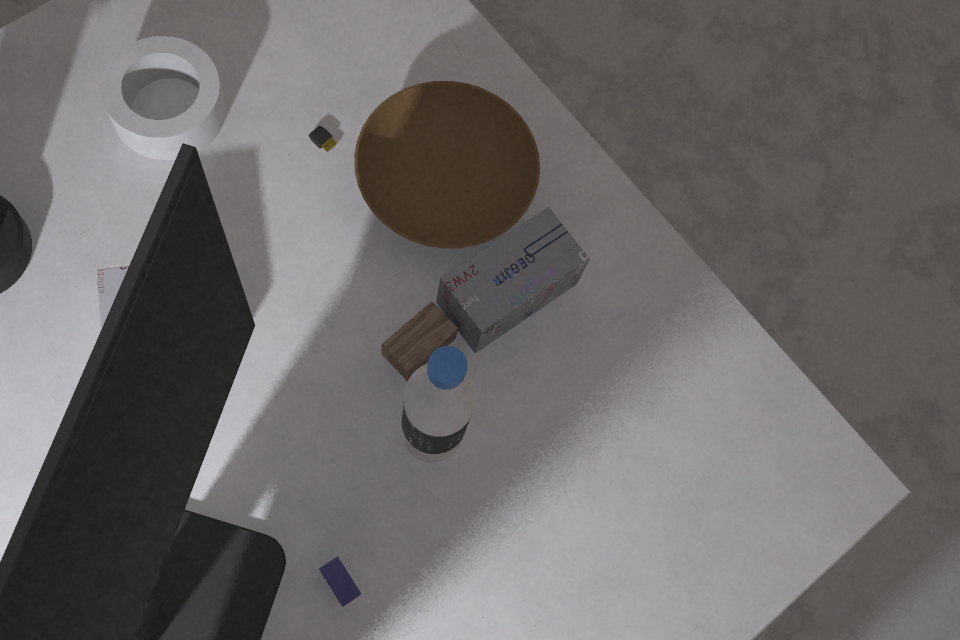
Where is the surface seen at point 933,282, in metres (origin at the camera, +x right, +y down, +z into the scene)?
(0.883, -0.073, 2.082)

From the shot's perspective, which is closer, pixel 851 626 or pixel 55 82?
pixel 55 82

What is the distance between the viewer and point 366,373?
1038 millimetres

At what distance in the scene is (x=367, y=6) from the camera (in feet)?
3.836

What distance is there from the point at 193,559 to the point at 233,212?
1.131 ft

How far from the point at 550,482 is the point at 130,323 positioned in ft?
1.721

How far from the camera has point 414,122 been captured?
1.114 m

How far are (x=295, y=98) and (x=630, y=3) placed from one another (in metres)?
1.281

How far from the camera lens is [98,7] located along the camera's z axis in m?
1.138

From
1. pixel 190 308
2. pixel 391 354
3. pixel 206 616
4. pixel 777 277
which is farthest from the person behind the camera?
pixel 777 277

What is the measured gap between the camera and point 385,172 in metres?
1.097

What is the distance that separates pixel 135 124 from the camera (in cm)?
104.6

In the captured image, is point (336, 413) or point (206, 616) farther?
point (336, 413)

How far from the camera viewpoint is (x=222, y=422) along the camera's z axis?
1.009 meters

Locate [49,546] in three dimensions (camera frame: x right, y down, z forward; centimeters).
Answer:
(-23.0, 12.1, 57.2)

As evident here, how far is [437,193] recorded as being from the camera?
1101 millimetres

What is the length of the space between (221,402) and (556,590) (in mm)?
354
